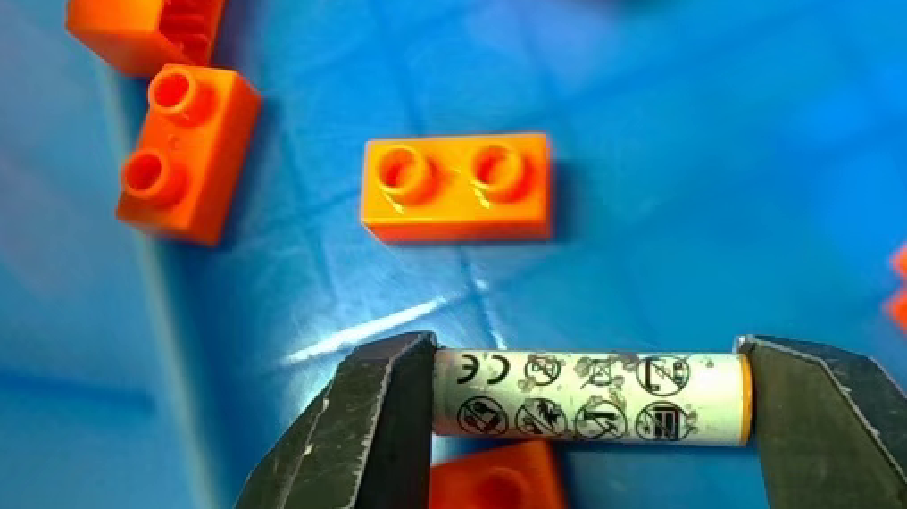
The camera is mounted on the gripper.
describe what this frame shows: A gripper holds a worn white cylinder with printed warning symbols over a shiny blue surface with orange toy bricks scattered on it.
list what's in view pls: orange toy bricks, printed white cylinder, dark gripper jaws, blue surface
With the gripper opened to 3 cm, will the white battery at pixel x=590, y=397 fit between the fingers? Reply YES or NO. YES
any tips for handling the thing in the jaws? Keep a light, steady grip on its two ends so it isn't crushed or dropped.
